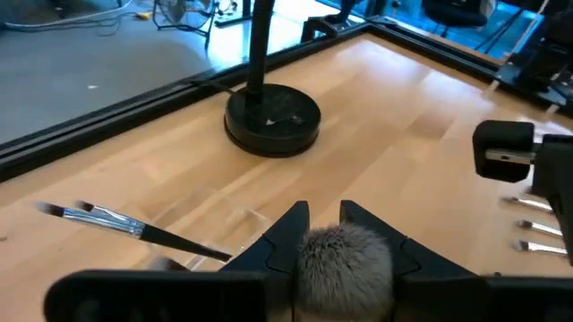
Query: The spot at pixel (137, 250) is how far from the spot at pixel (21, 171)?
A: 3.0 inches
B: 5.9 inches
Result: B
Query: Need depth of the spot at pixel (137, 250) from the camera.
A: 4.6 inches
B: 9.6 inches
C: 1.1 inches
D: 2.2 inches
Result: B
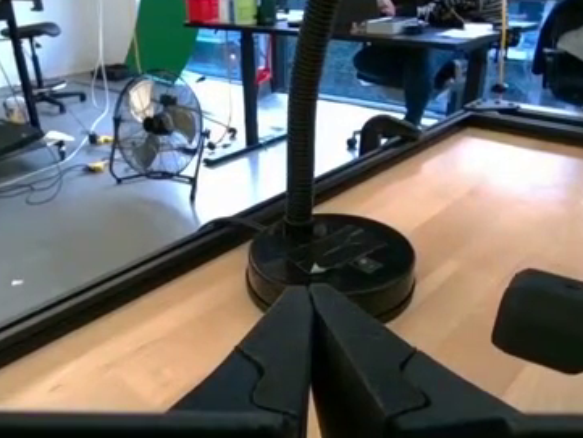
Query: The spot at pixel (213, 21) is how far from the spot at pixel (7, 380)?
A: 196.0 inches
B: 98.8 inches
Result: B
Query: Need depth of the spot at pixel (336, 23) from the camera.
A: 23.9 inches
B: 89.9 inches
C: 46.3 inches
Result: B
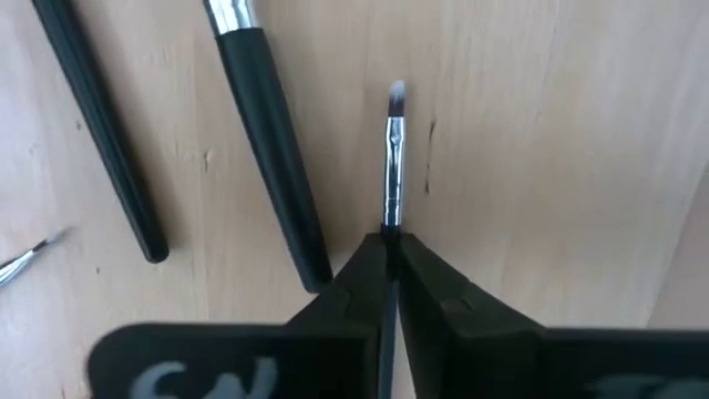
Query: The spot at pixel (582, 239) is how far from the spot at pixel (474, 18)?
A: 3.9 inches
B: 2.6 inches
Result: B
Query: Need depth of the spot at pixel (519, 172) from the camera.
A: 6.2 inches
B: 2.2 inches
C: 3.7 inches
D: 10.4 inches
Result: C
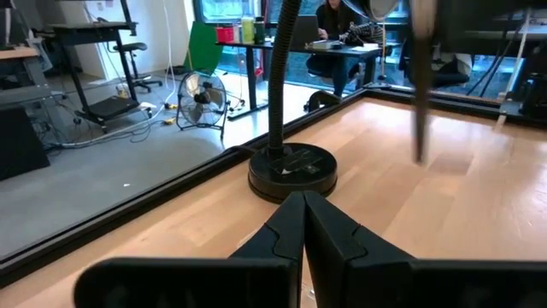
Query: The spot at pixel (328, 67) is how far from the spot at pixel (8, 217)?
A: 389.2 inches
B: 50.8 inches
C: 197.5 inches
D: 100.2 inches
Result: D
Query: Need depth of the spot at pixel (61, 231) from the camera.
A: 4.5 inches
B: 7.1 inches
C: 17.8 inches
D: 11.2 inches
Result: D
